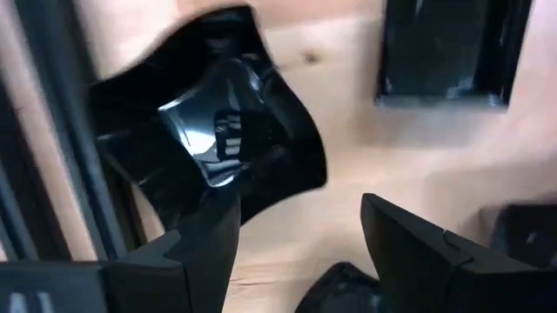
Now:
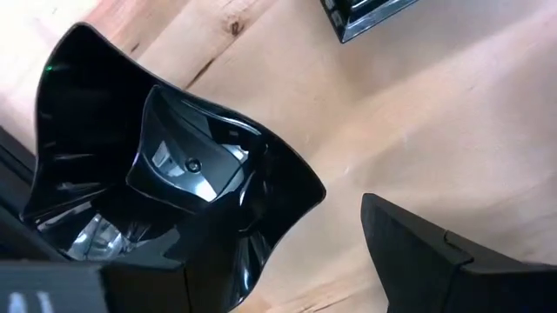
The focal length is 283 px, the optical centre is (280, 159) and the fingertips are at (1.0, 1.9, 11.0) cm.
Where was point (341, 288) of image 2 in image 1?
[272, 272]
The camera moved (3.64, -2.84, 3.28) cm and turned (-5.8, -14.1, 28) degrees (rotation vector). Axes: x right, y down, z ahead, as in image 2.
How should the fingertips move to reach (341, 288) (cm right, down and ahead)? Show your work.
In image 1: (272, 272)
Lens distortion: small
Corrected for the turn = (272, 272) rotated by (5.8, 14.1, -28) degrees = (388, 219)
Disparity in y = 219 − 288 = -69 px
Pixels from centre = 219 − 159 = 60 px
Depth = (focal length × move down − pixels from centre × move ahead) ÷ disparity = (283 × (-2.84) − 60 × 3.28) ÷ (-69) = (-803.72 − 196.8) ÷ (-69) = -1000.52 ÷ (-69) = 14.5 cm
Right of the camera = (x − centre x) × depth ÷ focal length = (341 − 280) × 14.5 ÷ 283 = 3.1 cm
Down from the camera = (y − centre y) × depth ÷ focal length = (288 − 159) × 14.5 ÷ 283 = 6.6 cm
From the fingertips = (right, down, depth) − fingertips = (3.1, 6.6, 14.5) − (1.0, 1.9, 11.0) = (2.1, 4.7, 3.5) cm
Between the fingers? no
